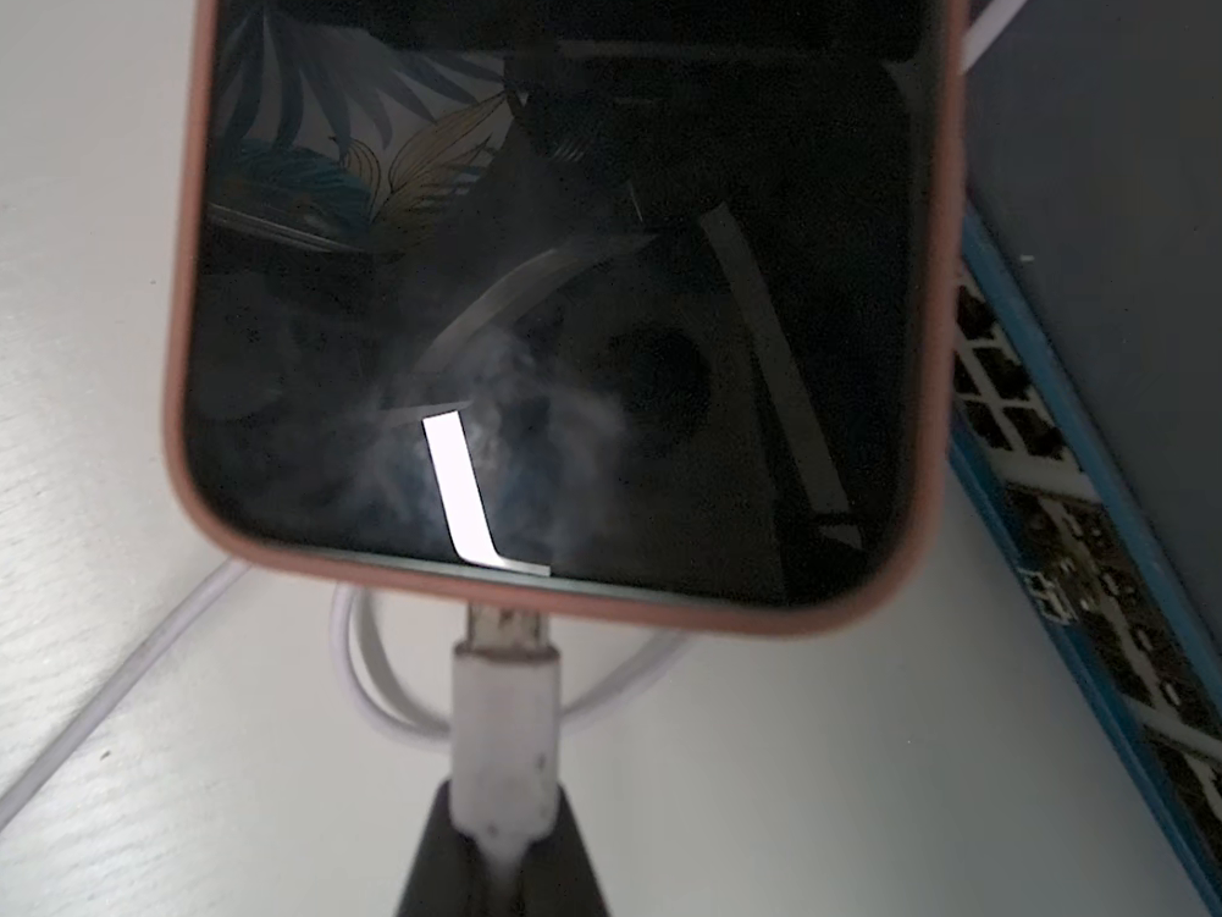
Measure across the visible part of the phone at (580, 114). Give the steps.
Real size ≈ 7.3 cm
Edge pixels: (192, 90), (959, 139)
Apparent size = sqrt((959 - 192)^2 + (139 - 90)^2) = 769 px
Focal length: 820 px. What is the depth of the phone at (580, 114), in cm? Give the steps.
Depth = focal length * real size / apparent size = 820 * 7.3 / 769 = 7.8 cm
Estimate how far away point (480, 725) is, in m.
0.08
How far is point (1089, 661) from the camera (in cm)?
19.7
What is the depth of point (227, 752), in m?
0.17
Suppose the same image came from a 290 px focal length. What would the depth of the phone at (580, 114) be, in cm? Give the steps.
Depth = focal length * real size / apparent size = 290 * 7.3 / 769 = 2.8 cm
